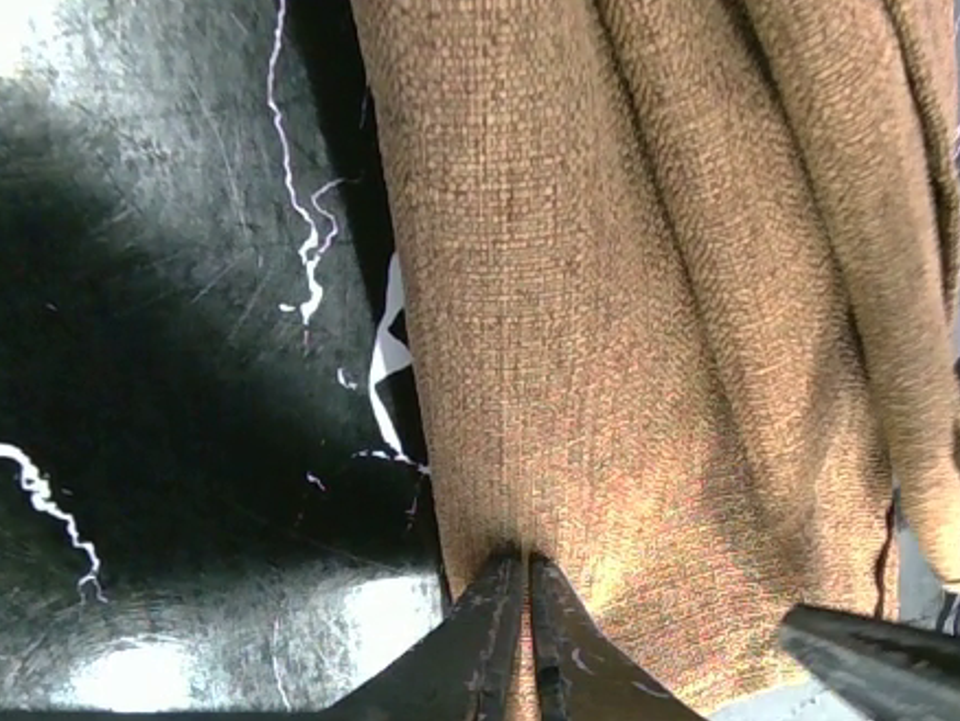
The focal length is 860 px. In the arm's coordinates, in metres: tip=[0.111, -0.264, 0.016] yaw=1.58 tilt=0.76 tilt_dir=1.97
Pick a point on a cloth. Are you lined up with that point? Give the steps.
Cloth: at (667, 154)
Spot straight below the gripper: (490, 553)
Gap right in the image ≈ 0.012 m
Gap up in the image ≈ 0.073 m
Image right, in the arm's axes = (cos(yaw), sin(yaw)) = (cos(1.58), sin(1.58)) = (-0.009, 1.000)
Image up, in the arm's axes = (-sin(yaw), cos(yaw)) = (-1.000, -0.009)
Move = gap right · image right + gap up · image up = 0.012 · (-0.009, 1.000) + 0.073 · (-1.000, -0.009) = (-0.073, 0.011) m
Goal = tip + move = (0.111, -0.264) + (-0.073, 0.011) = (0.038, -0.253) m
Length of the move = √((-0.073)² + 0.011²) = 0.074 m
Lined up (within 0.02 m)? 0.074 ≥ 0.02, so no
